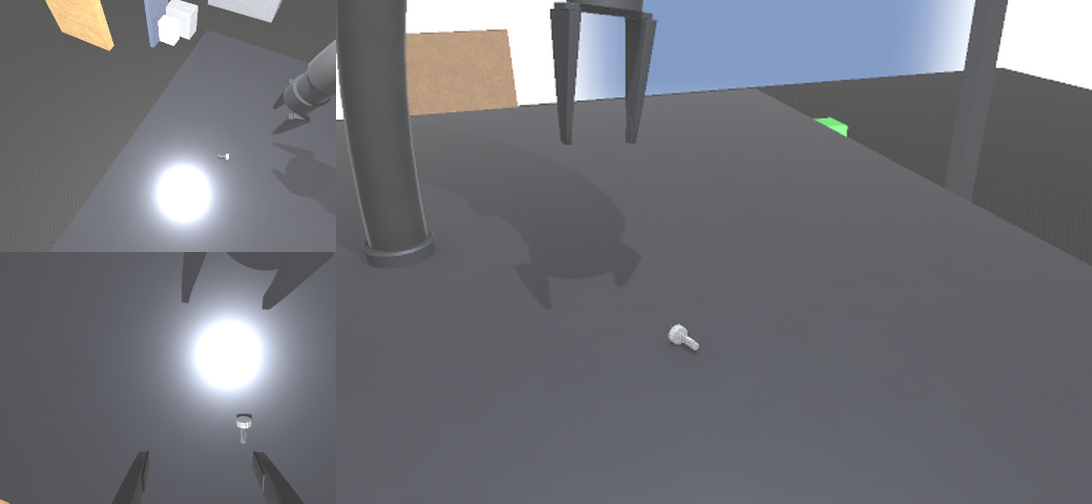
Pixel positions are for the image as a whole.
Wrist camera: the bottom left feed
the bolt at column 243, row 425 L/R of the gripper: right
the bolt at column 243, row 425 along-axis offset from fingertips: 18.1 cm
